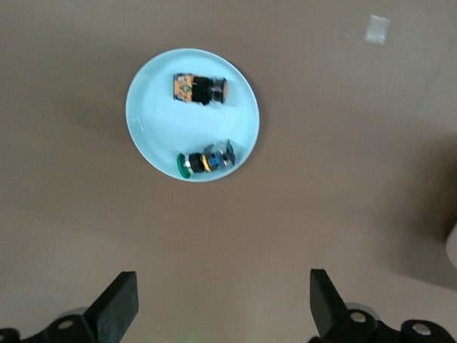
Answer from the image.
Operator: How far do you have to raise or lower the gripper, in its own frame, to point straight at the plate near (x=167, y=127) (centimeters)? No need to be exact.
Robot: up: 9
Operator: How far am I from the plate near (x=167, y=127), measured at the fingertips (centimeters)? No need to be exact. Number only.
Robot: 30
